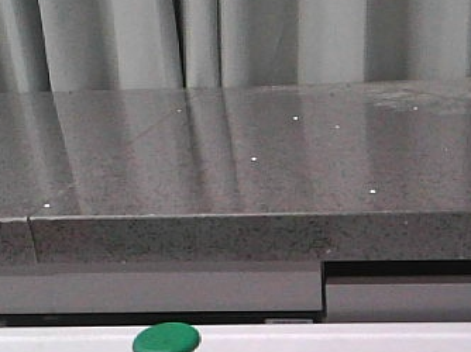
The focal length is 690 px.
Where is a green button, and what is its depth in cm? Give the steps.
Position in the image: (167, 342)
Endpoints: (133, 343), (199, 343)
Apparent size = 199 - 133 = 66 px
Real size ≈ 3.7 cm
Distance from the camera = focal length · real size / apparent size = 690 · 3.7 / 66 = 38.7 cm
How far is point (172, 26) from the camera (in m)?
1.005
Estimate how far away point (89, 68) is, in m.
1.039
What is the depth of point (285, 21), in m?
0.978
